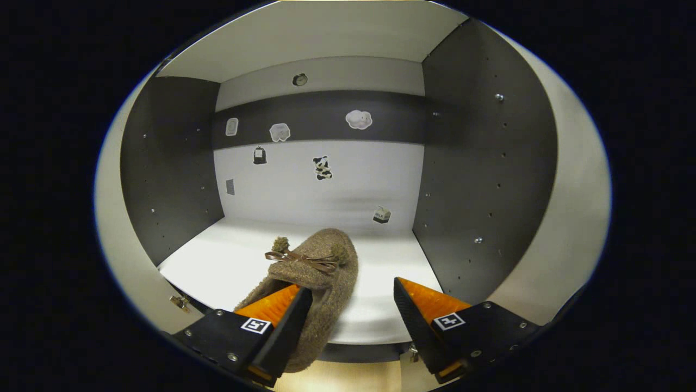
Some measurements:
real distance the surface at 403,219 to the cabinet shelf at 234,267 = 0.37 metres
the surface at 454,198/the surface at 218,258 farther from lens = the surface at 218,258
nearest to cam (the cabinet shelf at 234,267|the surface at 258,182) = the cabinet shelf at 234,267
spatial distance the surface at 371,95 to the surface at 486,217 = 0.31 metres
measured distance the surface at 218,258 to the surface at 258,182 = 0.22 metres
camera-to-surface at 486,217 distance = 0.14 metres
